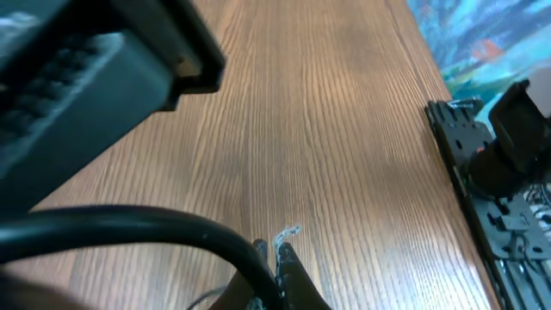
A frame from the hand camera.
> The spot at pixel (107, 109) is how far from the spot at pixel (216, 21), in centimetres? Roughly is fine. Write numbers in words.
Sixty centimetres
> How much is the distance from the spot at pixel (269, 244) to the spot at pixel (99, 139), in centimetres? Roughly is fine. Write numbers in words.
Thirty centimetres
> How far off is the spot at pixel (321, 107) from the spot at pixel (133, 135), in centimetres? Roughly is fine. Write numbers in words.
Thirty centimetres
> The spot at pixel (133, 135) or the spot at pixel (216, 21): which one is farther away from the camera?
The spot at pixel (216, 21)
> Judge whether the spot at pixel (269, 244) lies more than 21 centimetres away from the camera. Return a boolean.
True
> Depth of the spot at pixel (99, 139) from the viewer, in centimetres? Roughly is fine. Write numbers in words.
Six centimetres
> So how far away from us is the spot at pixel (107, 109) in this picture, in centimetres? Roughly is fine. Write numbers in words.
Six centimetres
